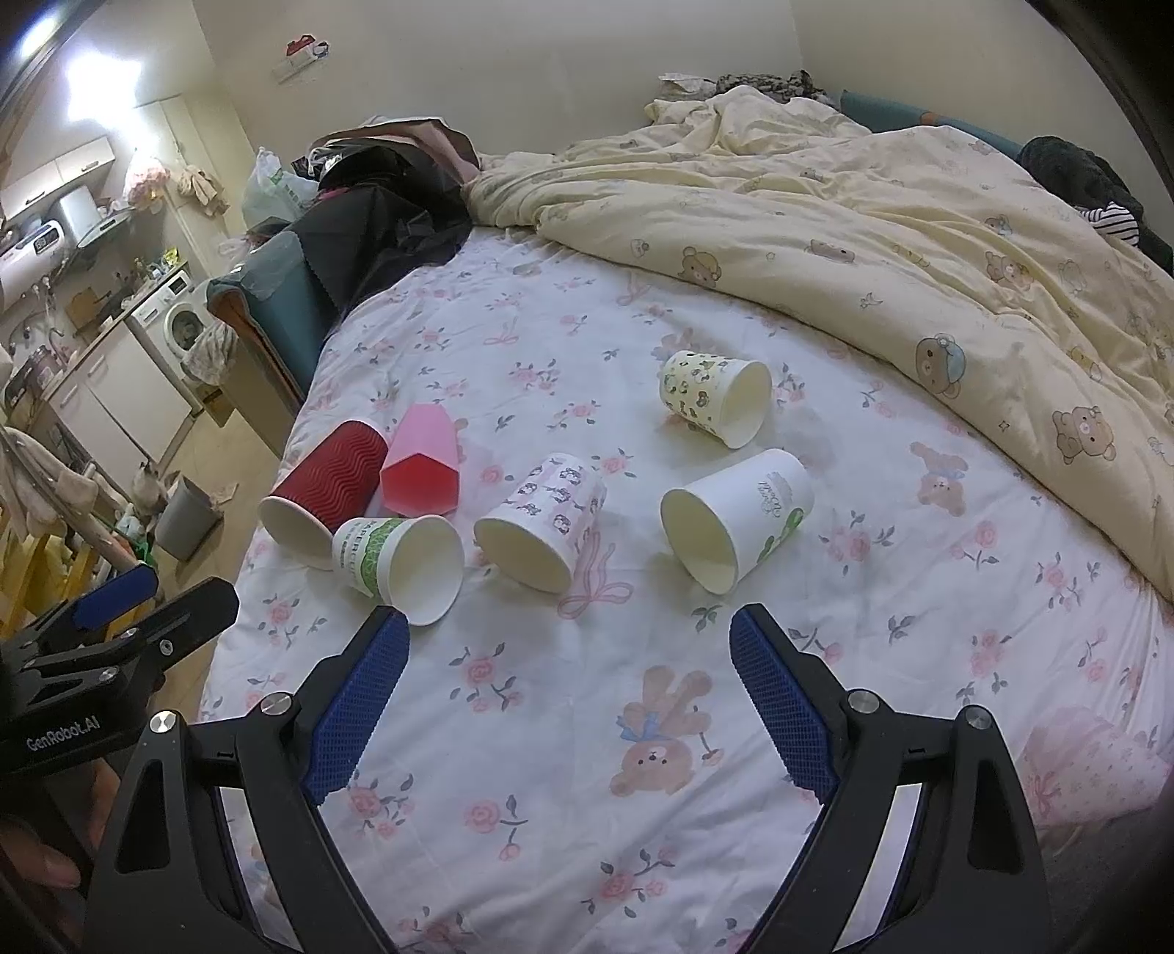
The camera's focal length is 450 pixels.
> If something is placed just left of the red cup located at 332,485 in the picture, is it on the side of the red cup located at 332,485 that faces the plain white cup located at 731,518?
No.
> From the camera's view, which side of the yellow bear-print cup located at 723,395 faces away from the red cup located at 332,485, left or right, so a sideways reach there won't hit the red cup located at 332,485?
Right.
> If the camera moved only as far as the red cup located at 332,485 is away, would it still fall short of the plain white cup located at 731,518?
No.
> Dragging a cursor across the photo from the right edge to the left edge, which would it pass first, the pink-patterned cup located at 532,534 or the yellow bear-print cup located at 723,395?
The yellow bear-print cup.
> Which side of the plain white cup located at 731,518, left or right in the camera view, faces away from the pink-patterned cup located at 532,534?
Right.
